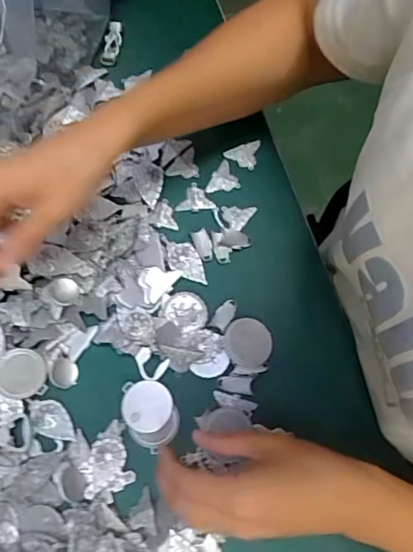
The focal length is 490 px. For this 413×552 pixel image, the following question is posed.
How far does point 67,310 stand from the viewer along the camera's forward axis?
41.8 cm

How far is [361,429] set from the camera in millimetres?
394

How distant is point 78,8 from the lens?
0.45m

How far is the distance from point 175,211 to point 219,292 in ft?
0.28

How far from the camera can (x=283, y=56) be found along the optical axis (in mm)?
380

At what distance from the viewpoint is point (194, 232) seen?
438 mm

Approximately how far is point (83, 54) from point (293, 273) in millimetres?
298

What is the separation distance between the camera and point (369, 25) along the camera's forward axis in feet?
0.94

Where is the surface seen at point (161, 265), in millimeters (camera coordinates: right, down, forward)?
(-39, -9, 426)

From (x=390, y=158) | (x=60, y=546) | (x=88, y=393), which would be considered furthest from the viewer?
(x=88, y=393)

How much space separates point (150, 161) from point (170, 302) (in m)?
0.14

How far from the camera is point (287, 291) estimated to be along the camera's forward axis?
428 mm

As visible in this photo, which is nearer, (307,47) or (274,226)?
(307,47)

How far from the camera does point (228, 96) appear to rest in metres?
0.38

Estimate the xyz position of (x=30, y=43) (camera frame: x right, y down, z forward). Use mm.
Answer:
(-166, -219, 460)

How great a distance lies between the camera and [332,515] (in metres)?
0.30

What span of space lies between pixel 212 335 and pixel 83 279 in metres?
0.12

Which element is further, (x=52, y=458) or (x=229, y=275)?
(x=229, y=275)

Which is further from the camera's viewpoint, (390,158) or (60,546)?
(60,546)

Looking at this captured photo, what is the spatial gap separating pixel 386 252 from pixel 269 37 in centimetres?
20.9

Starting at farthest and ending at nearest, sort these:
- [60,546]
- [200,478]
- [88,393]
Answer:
[88,393] > [60,546] > [200,478]

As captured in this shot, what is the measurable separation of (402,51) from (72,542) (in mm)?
395

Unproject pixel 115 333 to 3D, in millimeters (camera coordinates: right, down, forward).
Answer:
(-75, 47, 408)
